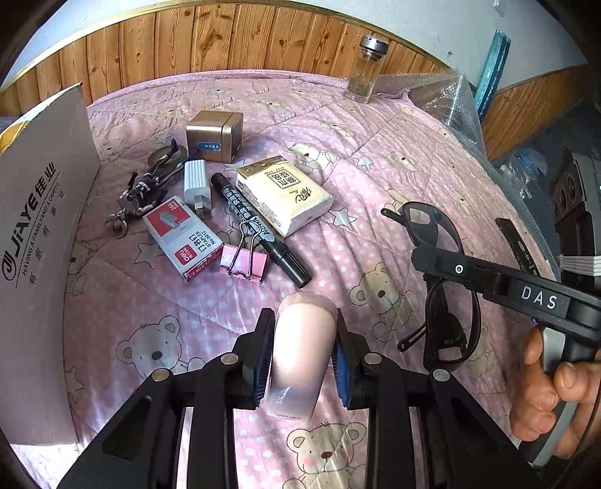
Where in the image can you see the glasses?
(447,301)

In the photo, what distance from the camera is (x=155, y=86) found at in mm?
350

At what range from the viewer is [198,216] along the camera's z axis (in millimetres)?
177

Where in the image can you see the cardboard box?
[38,233]

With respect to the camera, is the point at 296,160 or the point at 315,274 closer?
the point at 315,274

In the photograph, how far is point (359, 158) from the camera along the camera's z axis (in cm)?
28.5

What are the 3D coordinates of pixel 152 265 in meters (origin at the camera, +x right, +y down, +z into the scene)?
(-0.114, 0.007, 0.151)

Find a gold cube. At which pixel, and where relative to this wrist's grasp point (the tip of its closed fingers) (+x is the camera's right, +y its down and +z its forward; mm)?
(214, 135), offset (-86, -155, 69)

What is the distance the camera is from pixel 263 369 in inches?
3.15

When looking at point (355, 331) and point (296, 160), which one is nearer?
point (355, 331)

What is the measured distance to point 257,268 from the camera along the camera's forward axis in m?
0.162

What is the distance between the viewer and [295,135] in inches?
11.35

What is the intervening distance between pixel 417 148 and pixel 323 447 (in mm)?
474

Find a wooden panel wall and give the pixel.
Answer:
(225, 41)

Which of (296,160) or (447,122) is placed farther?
(447,122)

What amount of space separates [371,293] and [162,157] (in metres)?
0.242

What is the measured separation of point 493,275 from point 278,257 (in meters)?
0.142

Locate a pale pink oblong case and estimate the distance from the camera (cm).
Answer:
(302, 339), 8.0 cm

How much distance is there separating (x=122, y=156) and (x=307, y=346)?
0.307 m

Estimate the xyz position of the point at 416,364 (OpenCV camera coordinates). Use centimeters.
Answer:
(9.1, 8.5, 15.0)

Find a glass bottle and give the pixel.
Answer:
(366, 72)

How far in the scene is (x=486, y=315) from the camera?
7.40 inches

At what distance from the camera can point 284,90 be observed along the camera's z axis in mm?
410
